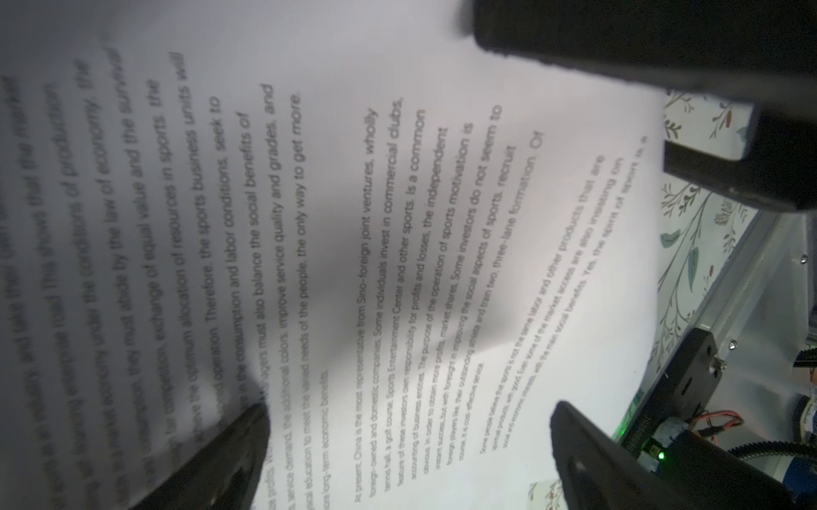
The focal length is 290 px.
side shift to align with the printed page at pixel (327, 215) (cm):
2.4 left
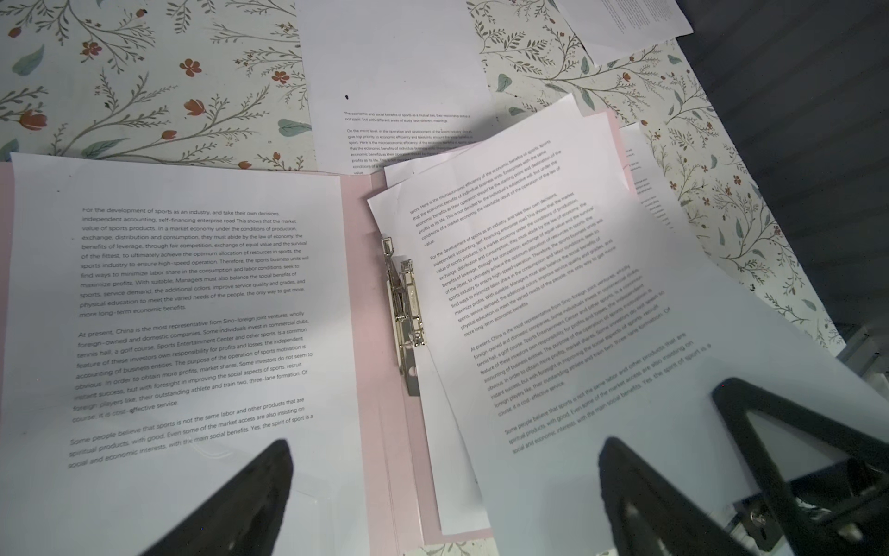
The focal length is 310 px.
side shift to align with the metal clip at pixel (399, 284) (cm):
3.8 left
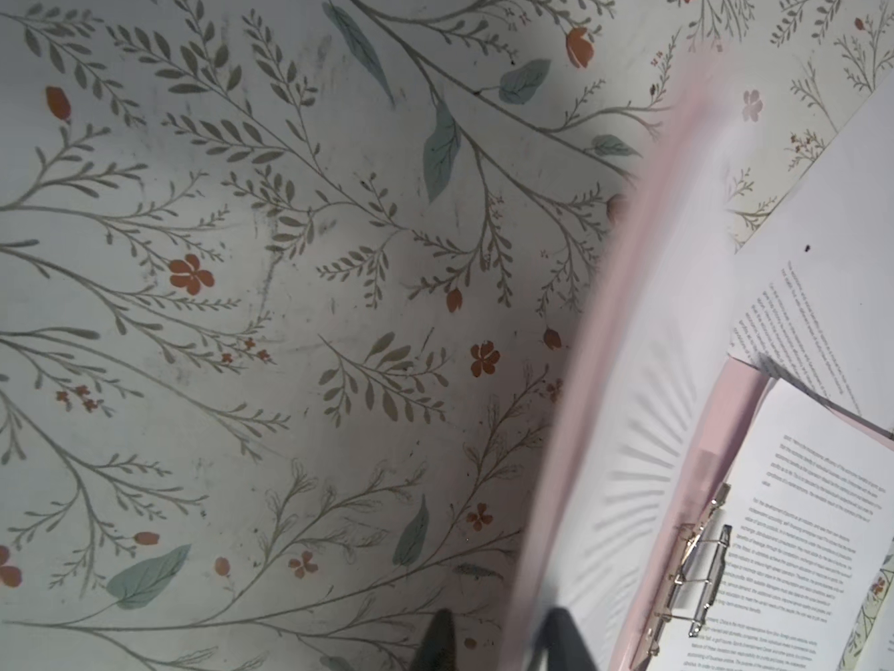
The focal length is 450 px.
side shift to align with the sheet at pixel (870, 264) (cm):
27.1 right
